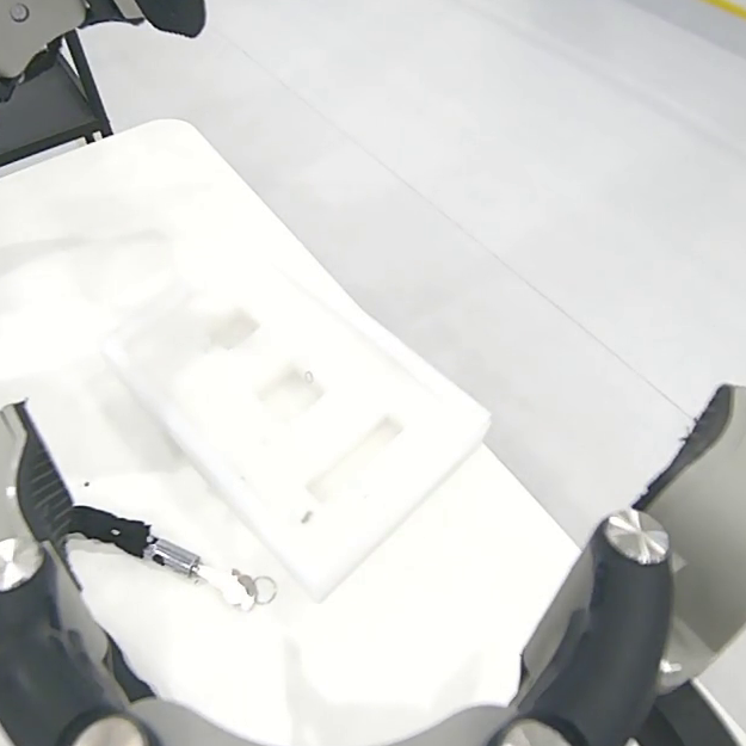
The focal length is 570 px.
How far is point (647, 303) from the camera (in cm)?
133.3
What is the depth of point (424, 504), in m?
0.47
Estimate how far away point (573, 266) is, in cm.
138.9
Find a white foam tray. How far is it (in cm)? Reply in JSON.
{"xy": [307, 431], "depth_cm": 48.1}
